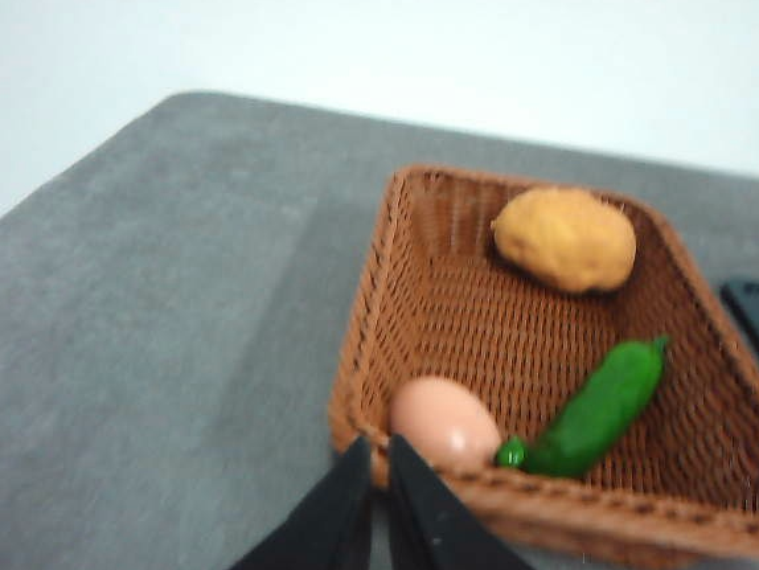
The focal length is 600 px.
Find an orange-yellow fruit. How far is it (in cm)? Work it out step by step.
Location: (566, 238)
Edges: (506, 205), (631, 273)
Apparent size = √((631 - 506)² + (273 - 205)²) = 142 px
Actual size ≈ 9.4 cm
Depth = focal length · actual size / apparent size = 600 · 9.4 / 142 = 39.7 cm
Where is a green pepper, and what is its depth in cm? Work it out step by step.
Location: (594, 407)
Edges: (575, 394), (616, 442)
Apparent size = √((616 - 575)² + (442 - 394)²) = 63 px
Actual size ≈ 2.9 cm
Depth = focal length · actual size / apparent size = 600 · 2.9 / 63 = 27.6 cm
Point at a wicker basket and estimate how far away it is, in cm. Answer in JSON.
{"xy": [382, 296], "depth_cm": 30.6}
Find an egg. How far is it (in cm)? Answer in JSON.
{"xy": [443, 422], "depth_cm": 25.5}
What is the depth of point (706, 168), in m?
0.722
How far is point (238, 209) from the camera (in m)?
0.490
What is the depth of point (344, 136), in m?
0.660
